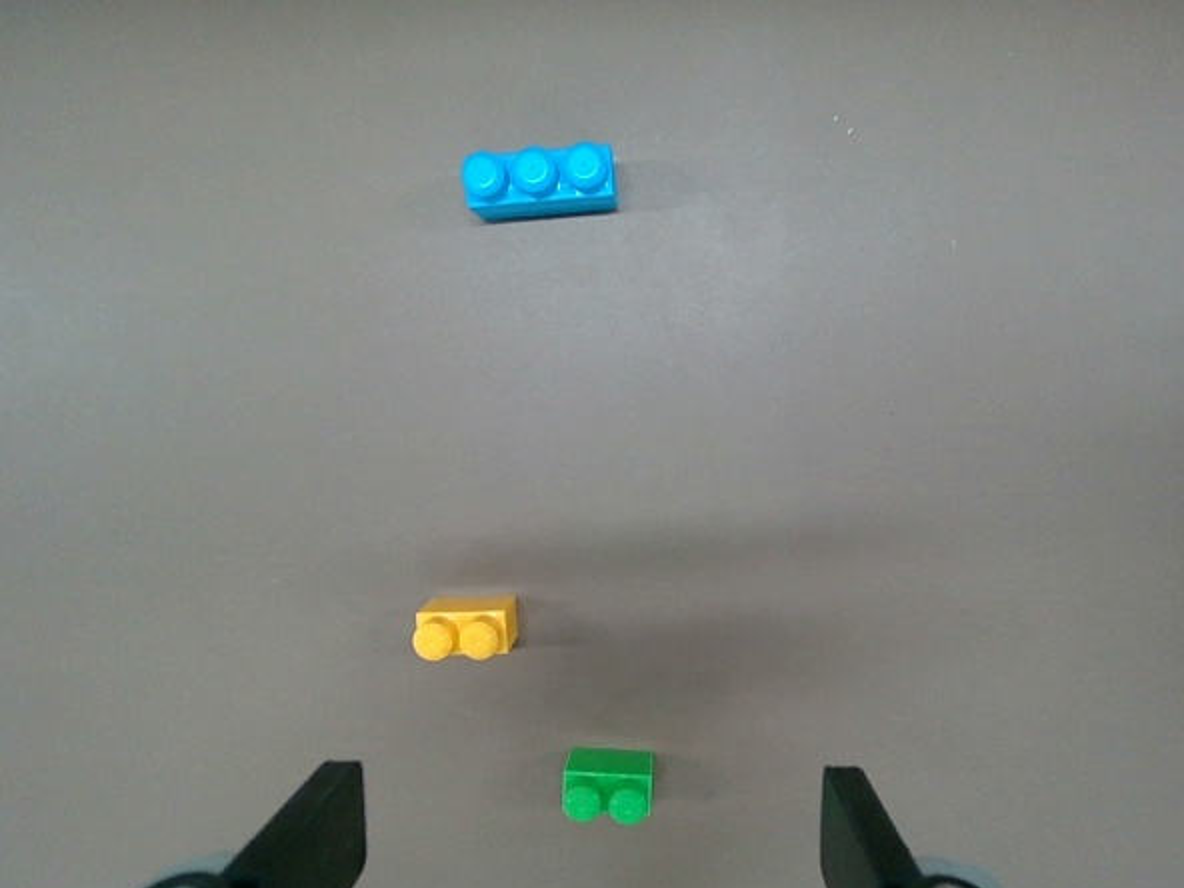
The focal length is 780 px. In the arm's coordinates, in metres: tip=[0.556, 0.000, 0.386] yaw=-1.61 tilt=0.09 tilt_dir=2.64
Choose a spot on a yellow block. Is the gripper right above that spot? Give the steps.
Yellow block: pixel (477, 629)
Where the gripper would land: (653, 484)
Gap right in the image ≈ -0.118 m
Gap up in the image ≈ -0.087 m
Image right, in the arm's axes = (cos(yaw), sin(yaw)) = (cos(-1.61), sin(-1.61)) = (-0.039, -0.999)
Image up, in the arm's axes = (-sin(yaw), cos(yaw)) = (0.999, -0.039)
Move = gap right × image right + gap up × image up = -0.118 × (-0.039, -0.999) + (-0.087) × (0.999, -0.039) = (-0.082, 0.121) m
Target = tip + move = (0.556, 0.000) + (-0.082, 0.121) = (0.474, 0.121) m
Distance to move = √((-0.082)² + 0.121²) = 0.146 m
Lined up (within 0.02 m)? 0.146 ≥ 0.02, so no
